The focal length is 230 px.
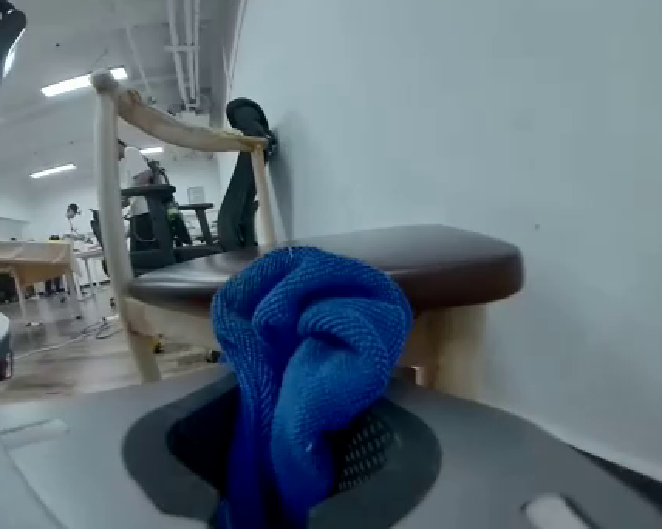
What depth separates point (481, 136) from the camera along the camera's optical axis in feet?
1.006

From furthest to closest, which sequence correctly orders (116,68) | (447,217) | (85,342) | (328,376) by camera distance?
(116,68) > (85,342) > (447,217) > (328,376)

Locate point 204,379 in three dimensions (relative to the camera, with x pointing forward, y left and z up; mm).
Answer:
(73, 44, -43)

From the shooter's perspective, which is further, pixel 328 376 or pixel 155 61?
pixel 155 61

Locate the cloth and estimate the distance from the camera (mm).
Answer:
(310, 339), 73 mm

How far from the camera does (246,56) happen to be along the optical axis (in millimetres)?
1261

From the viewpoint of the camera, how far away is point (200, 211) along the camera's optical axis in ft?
4.173

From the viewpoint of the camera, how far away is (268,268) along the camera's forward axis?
0.263 feet

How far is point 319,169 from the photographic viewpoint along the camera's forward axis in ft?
2.543

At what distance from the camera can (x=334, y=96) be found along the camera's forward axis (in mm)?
592

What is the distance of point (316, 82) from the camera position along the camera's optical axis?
64.8 cm

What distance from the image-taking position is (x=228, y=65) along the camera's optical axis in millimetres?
1838

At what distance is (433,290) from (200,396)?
114 millimetres

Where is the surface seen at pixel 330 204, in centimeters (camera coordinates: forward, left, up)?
(76.4, 0.0, 19.8)

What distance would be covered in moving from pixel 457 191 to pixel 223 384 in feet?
1.404

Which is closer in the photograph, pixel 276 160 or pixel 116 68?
pixel 276 160

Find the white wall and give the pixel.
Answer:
(535, 95)

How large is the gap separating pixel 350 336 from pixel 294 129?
100.8 cm

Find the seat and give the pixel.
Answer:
(426, 260)

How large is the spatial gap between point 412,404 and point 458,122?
16.48 inches
